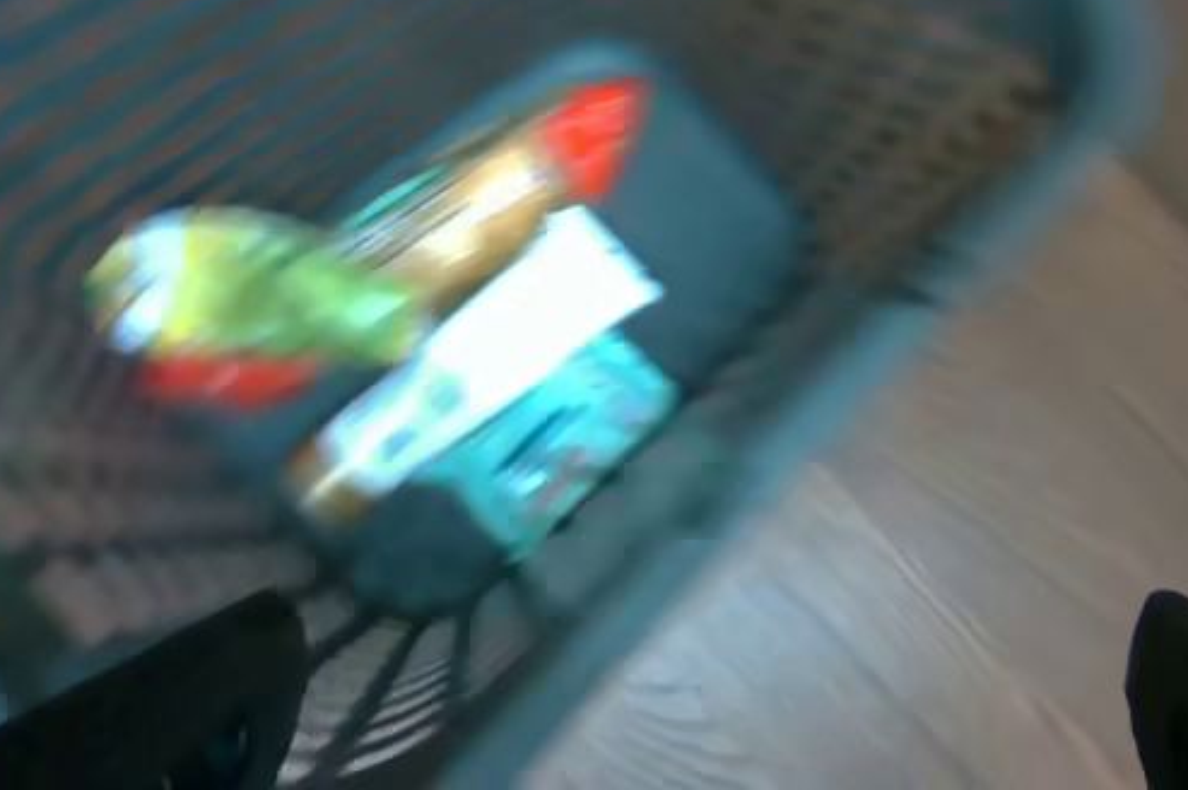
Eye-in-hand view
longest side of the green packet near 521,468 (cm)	13
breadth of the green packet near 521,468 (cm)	6
